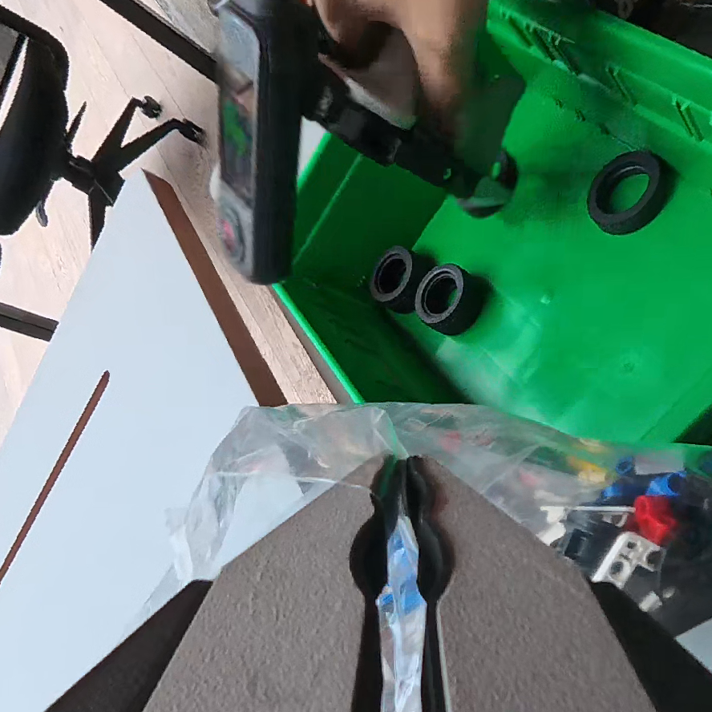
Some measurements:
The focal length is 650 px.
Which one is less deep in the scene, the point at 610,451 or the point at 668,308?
The point at 610,451
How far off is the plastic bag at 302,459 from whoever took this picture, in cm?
16.3 cm
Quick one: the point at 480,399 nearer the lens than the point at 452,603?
No
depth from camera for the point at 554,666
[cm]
7.2 cm
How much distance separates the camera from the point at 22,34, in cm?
234.2 cm
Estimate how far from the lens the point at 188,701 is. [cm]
7.0 cm
